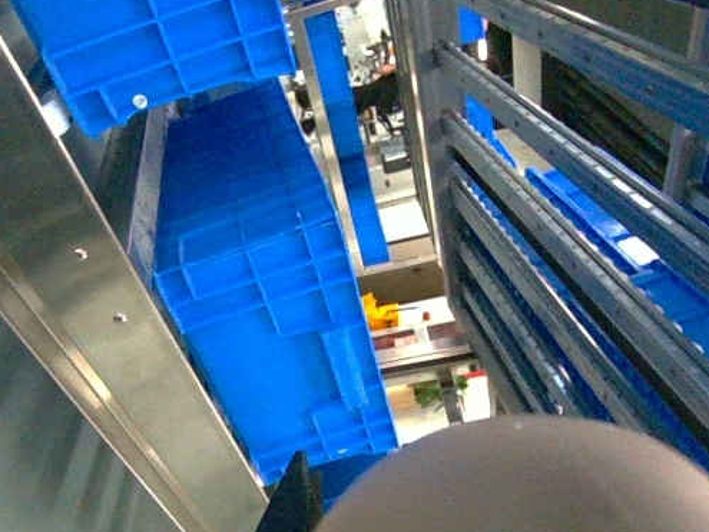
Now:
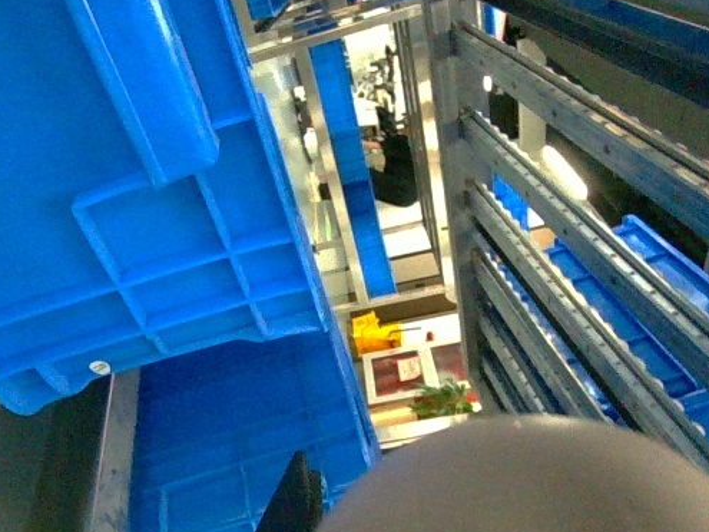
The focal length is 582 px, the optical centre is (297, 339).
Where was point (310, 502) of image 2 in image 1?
on the gripper
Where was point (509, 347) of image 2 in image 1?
[483, 267]
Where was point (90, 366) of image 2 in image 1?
[134, 100]
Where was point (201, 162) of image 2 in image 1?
out of view
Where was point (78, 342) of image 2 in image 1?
[127, 72]
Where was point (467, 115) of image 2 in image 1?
[441, 46]
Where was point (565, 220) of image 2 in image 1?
[516, 116]
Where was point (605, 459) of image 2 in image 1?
on the gripper
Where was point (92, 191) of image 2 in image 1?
out of view
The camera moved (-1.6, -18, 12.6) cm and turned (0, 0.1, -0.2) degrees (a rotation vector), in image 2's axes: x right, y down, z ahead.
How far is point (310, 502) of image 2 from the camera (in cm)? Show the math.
In image 1: it moves with the camera, so can't triangulate
Estimated depth ~ 9.9 cm
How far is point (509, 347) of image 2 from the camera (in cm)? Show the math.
In image 1: (483, 267)
Lens distortion: small
Corrected for the turn = (483, 267) rotated by (0, -0.1, 0.2) degrees = (482, 268)
Shift in y = 268 - 347 = -79 px
Pixels from centre = 268 - 339 = -71 px
Depth = (focal length * move down - pixels from centre * move ahead) / shift = (582 * (-18) - (-71) * 12.6) / (-79) = (-10476 - (-894.6)) / (-79) = -9581.4 / (-79) = 121.3 cm
